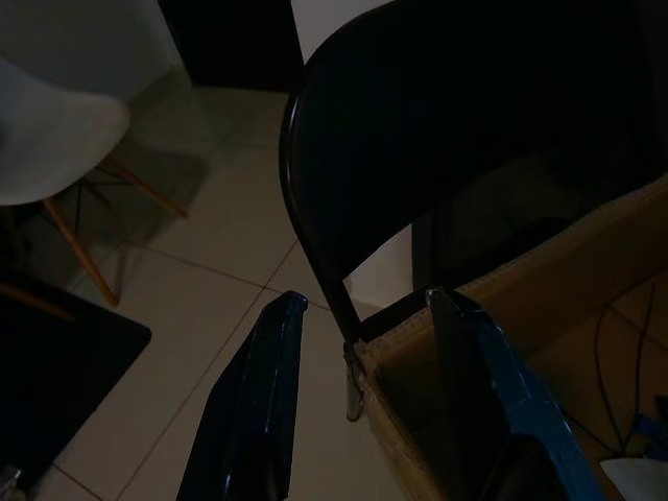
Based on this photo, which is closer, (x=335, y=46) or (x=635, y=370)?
(x=335, y=46)

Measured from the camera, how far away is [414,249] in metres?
0.75

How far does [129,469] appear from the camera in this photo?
78.8 cm

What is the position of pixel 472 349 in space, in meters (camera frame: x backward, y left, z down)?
(-0.080, -0.025, 0.019)

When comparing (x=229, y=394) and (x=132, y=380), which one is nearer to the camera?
(x=229, y=394)

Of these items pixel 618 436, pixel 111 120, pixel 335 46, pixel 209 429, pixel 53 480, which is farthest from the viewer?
pixel 111 120

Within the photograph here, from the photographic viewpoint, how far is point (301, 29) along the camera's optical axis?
50.6 centimetres

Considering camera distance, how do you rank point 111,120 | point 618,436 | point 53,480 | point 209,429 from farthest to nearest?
point 111,120
point 53,480
point 618,436
point 209,429

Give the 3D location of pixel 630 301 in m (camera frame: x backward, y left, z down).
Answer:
(-0.464, -0.319, 0.056)

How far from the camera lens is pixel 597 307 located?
45.7 centimetres

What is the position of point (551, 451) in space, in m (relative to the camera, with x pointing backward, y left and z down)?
(-0.063, -0.031, 0.030)

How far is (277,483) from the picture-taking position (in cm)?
7.1

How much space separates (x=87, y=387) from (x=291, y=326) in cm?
99.2

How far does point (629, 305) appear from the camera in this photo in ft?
1.51

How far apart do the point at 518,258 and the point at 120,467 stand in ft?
2.69

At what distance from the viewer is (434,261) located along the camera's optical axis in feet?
2.69

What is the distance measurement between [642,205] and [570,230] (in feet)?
0.22

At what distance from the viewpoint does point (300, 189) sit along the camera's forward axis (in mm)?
326

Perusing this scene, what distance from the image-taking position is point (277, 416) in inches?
2.73

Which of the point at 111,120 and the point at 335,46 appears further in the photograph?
the point at 111,120

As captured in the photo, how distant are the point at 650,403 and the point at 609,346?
0.06 m

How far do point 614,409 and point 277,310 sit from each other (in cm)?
43.7

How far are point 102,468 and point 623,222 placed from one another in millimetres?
919
